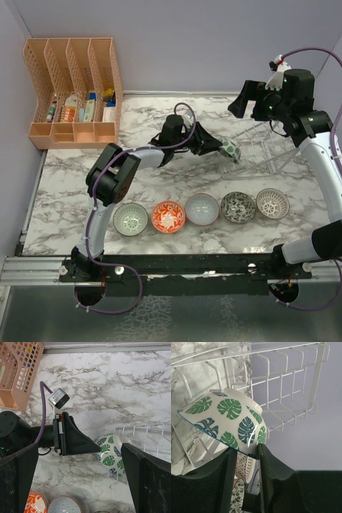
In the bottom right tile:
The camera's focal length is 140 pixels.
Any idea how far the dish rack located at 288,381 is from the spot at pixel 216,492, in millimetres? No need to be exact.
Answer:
roughly 549 mm
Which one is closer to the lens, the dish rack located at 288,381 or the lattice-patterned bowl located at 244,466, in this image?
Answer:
the lattice-patterned bowl
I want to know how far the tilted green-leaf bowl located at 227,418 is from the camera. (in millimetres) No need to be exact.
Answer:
roughly 131 mm
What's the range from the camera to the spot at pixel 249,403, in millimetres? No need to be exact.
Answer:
roughly 157 mm
